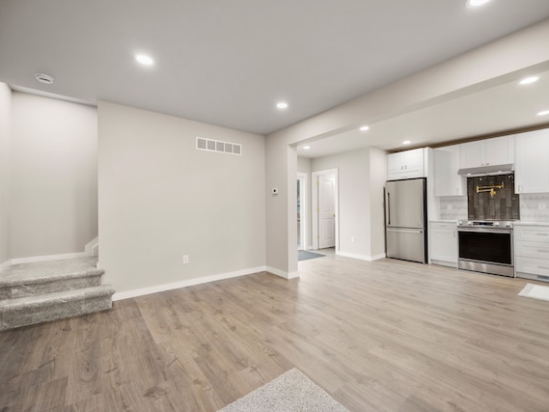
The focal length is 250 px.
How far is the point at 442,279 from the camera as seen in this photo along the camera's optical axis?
162 inches

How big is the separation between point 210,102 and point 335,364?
321 cm

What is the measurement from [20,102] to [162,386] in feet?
14.3

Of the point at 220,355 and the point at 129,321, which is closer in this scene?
the point at 220,355

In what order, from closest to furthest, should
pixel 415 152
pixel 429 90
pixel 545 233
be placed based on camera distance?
pixel 429 90 → pixel 545 233 → pixel 415 152

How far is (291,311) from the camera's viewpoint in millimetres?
2902

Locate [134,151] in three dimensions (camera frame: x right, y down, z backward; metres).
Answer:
(-1.94, -0.76, -3.42)

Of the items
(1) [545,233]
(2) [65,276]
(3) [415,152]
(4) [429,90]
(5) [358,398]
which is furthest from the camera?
(3) [415,152]

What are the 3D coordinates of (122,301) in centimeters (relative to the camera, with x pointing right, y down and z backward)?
(-200, 126, -324)

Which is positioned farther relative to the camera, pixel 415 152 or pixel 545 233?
pixel 415 152

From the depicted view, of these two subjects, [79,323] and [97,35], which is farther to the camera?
[79,323]

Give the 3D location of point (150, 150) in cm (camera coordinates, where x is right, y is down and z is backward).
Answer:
(-178, -81, -355)

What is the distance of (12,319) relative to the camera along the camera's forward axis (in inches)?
98.9

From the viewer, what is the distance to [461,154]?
4.97 metres

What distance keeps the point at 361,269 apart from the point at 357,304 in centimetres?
183

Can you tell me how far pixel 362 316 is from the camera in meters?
2.74

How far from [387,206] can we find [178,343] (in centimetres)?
523

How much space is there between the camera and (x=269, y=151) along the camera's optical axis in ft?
15.3

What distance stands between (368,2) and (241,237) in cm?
362

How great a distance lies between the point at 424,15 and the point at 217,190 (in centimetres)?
334

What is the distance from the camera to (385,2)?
65.4 inches

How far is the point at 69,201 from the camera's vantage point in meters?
3.86

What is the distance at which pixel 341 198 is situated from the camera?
633cm
